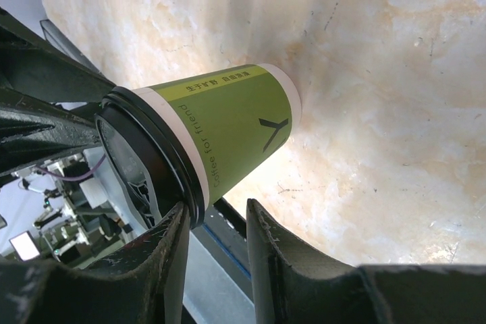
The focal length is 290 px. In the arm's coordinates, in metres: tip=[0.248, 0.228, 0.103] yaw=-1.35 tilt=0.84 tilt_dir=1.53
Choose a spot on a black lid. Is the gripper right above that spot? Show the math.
Black lid: at (146, 155)
Spot straight below the gripper: (323, 134)
Error right in the image ≈ -0.025 m
Error up in the image ≈ 0.028 m (measured parallel to the ground, though from here the point appears below the landing spot)
Image right, in the arm's axes = (cos(yaw), sin(yaw)) = (cos(-1.35), sin(-1.35)) = (0.219, -0.976)
Image up, in the arm's axes = (-sin(yaw), cos(yaw)) = (0.976, 0.219)
Move = error right × image right + error up × image up = -0.025 × (0.219, -0.976) + 0.028 × (0.976, 0.219) = (0.022, 0.031) m
Target = tip + move = (0.248, 0.228) + (0.022, 0.031) = (0.270, 0.259) m
Length of the move = √(0.022² + 0.031²) = 0.038 m
Lined up (within 0.02 m)? 0.038 ≥ 0.02, so no
